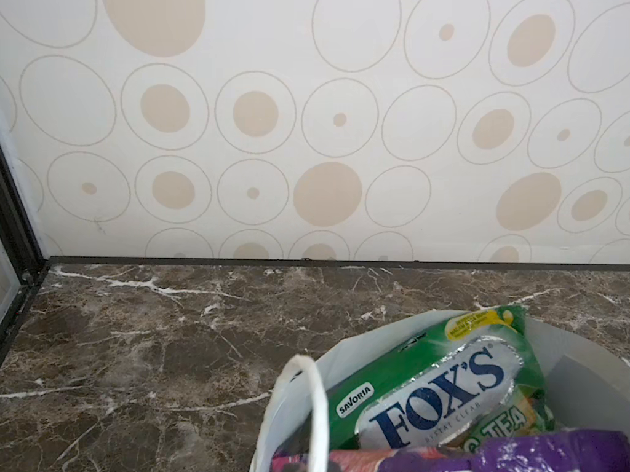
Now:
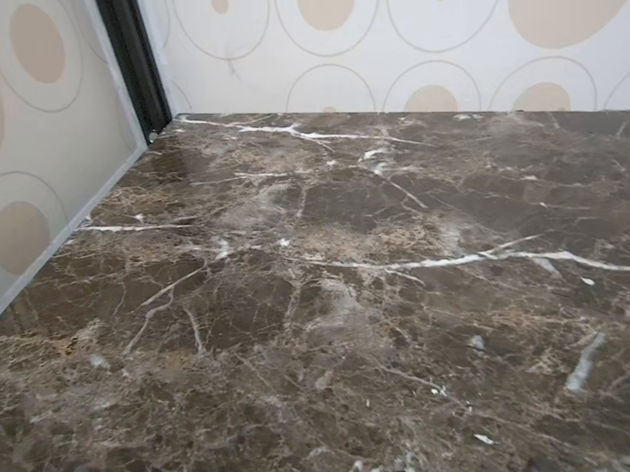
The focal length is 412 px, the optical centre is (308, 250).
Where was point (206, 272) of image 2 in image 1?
[100, 426]
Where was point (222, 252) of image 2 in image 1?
[109, 408]
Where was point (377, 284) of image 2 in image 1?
[211, 421]
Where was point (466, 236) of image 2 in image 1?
[262, 379]
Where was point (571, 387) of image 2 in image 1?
hidden
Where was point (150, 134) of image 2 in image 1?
[23, 275]
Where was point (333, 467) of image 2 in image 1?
out of view
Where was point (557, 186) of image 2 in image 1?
[315, 334]
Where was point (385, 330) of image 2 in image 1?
[215, 453]
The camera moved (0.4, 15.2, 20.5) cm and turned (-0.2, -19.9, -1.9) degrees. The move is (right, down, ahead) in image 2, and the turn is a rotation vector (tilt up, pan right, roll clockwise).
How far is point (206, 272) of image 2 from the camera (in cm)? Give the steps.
Match in image 1: (100, 426)
Lens distortion: small, but non-square pixels can throw off triangulation
Estimated depth ~ 27.6 cm
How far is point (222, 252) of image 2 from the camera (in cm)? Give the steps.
Match in image 1: (109, 408)
Lens distortion: small, but non-square pixels can throw off triangulation
Estimated depth ~ 28.9 cm
